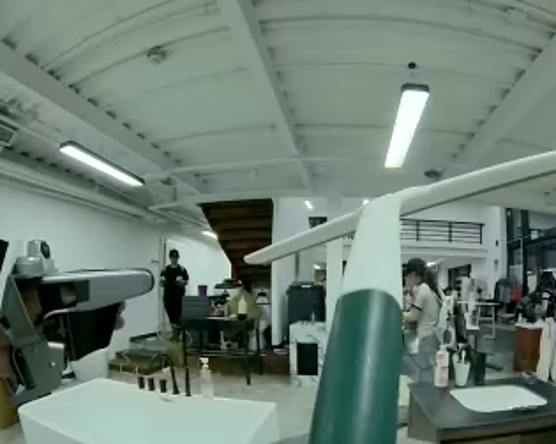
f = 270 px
how far away is the spot at pixel (x=179, y=203) from the spot at pixel (x=112, y=256)
[m] Answer: 1.49 m.
how far away is the spot at pixel (x=119, y=305) from the spot at pixel (x=431, y=164)
[m] Answer: 3.67 m.
how far away is the spot at pixel (x=180, y=198) from the spot at pixel (x=334, y=152)
[m] Answer: 2.65 m.
Is the spot at pixel (x=195, y=399) more in the foreground than the spot at pixel (x=119, y=305)? Answer: No.
What's farther from the viewpoint: the spot at pixel (x=112, y=256) or the spot at pixel (x=334, y=152)? Answer: The spot at pixel (x=112, y=256).
Okay, the spot at pixel (x=431, y=164) versus the spot at pixel (x=180, y=198): which one's closer to the camera? Answer: The spot at pixel (x=431, y=164).
